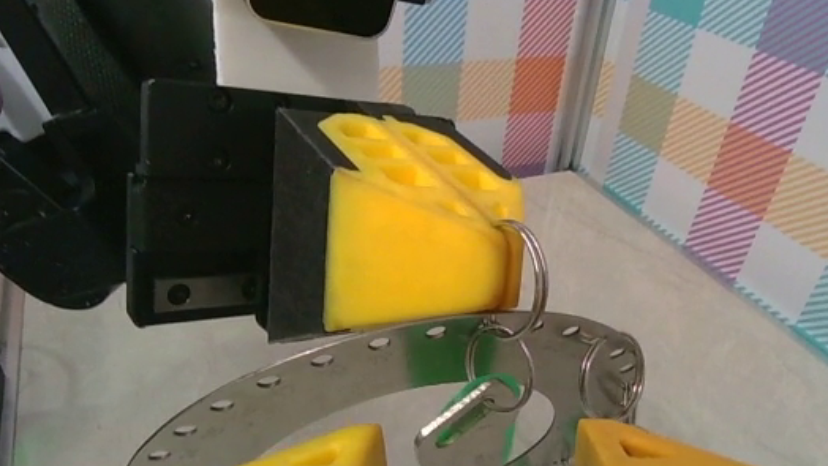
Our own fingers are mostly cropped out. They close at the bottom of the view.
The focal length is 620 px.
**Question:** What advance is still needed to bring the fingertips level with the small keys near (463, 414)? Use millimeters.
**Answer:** Close to 29 mm.

